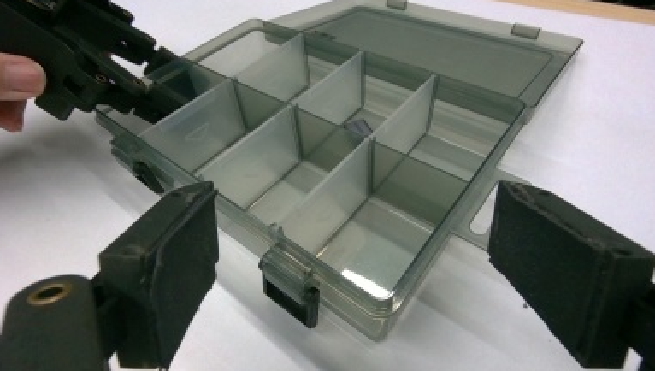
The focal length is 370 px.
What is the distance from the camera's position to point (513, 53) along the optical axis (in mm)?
284

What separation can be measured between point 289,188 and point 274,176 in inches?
0.43

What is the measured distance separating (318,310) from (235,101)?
132 mm

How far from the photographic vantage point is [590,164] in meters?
0.21

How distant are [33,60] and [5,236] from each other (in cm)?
9.9

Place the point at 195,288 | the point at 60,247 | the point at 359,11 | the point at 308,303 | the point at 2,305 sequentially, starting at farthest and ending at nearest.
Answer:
the point at 359,11 → the point at 60,247 → the point at 2,305 → the point at 308,303 → the point at 195,288

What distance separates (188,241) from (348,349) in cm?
9.9

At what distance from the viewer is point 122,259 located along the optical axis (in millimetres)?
60

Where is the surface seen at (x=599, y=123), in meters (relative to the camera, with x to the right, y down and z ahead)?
(0.166, -0.038, 0.227)

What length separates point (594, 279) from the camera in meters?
0.07

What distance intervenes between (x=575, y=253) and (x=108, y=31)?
0.26 m

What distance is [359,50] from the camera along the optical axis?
0.23 meters

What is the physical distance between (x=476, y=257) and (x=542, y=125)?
0.364 feet

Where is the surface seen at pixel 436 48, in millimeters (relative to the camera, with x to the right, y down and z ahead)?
(89, -111, 300)

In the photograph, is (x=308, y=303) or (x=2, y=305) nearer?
(x=308, y=303)

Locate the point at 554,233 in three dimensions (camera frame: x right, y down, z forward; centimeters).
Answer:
(4.5, 0.9, 7.3)

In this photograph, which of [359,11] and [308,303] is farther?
[359,11]

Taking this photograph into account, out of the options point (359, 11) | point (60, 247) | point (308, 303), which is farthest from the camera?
point (359, 11)

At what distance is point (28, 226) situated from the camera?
205 millimetres

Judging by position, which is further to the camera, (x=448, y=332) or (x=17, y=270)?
(x=17, y=270)

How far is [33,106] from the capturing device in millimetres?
286

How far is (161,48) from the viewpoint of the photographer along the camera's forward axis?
0.25m

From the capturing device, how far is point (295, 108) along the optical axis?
0.19 metres
